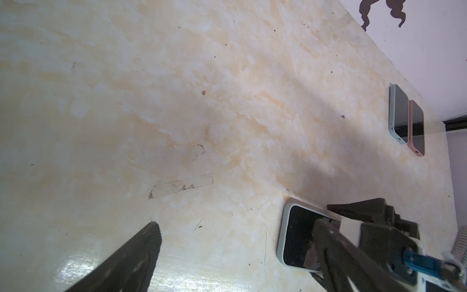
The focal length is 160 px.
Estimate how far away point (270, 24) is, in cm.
28.7
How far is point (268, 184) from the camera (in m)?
0.230
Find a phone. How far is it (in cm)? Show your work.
Pixel: (416, 144)
Opposite edges: (416, 103), (416, 154)
Span in pixels = 154 − 103 = 51 px
Real span ≈ 15.2 cm
Depth = focal length × real span / span in pixels = 160 × 15.2 / 51 = 47.7 cm
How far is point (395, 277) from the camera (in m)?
0.139
